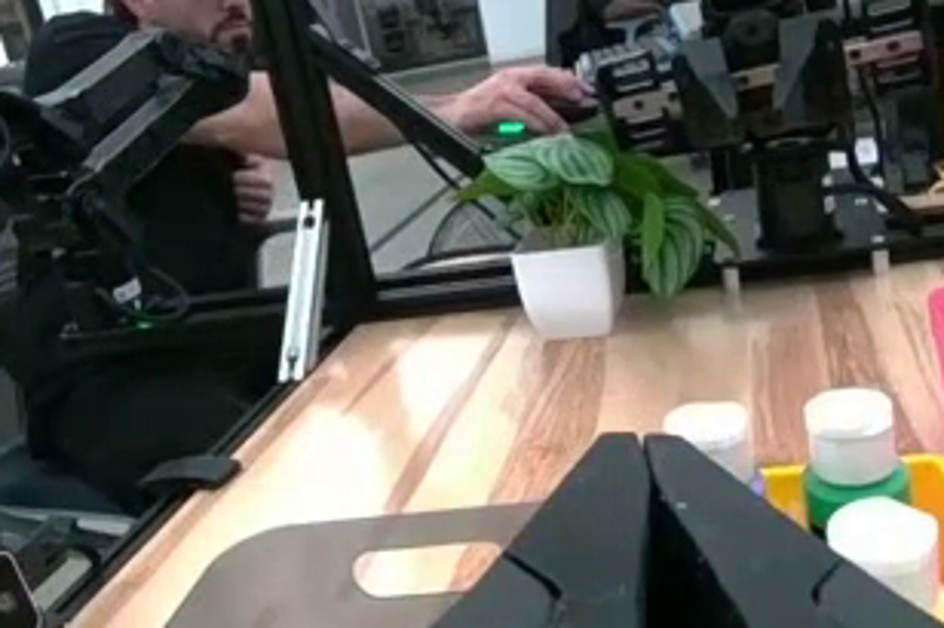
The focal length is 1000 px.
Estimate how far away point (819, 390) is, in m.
0.563
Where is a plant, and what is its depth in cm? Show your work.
Location: (593, 194)
Edge pixels: (501, 151), (699, 256)
Span in the image = √((699 - 501)² + (256 - 151)²) = 224 px
True span ≈ 15.0 cm
Distance from the camera = focal length × true span / span in the image = 1000 × 15.0 / 224 = 67.0 cm
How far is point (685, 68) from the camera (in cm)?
55.2
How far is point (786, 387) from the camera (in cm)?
57.4
